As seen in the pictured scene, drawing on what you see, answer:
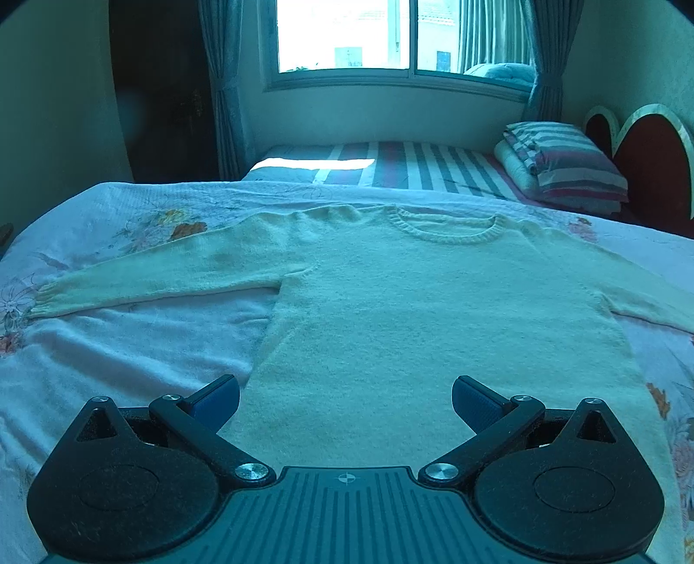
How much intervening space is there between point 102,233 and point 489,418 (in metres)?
0.601

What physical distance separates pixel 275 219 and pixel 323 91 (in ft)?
5.427

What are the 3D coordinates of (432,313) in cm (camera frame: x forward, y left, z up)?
(28.8, -7.7, -1.2)

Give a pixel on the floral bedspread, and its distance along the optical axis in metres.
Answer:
[129,355], 0.252 metres

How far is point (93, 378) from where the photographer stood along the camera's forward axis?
0.759 ft

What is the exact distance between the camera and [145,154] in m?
1.911

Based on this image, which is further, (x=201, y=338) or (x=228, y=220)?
(x=228, y=220)

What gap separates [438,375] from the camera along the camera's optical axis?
237mm

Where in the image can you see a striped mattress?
(390, 166)

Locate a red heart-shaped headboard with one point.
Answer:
(646, 151)

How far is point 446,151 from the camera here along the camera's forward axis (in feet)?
5.503

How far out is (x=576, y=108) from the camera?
1.351 meters

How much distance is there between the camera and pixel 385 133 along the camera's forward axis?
1.760 metres

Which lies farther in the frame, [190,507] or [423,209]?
[423,209]

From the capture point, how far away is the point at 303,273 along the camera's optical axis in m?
0.333

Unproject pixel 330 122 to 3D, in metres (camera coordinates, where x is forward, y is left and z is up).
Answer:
(1.748, 0.096, 1.075)

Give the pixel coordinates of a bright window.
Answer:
[368, 35]

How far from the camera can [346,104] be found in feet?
5.475

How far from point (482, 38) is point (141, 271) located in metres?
3.478

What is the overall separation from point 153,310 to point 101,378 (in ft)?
0.316

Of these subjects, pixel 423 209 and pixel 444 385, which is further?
pixel 423 209

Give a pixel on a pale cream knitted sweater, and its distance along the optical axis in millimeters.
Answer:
(412, 304), 298 millimeters
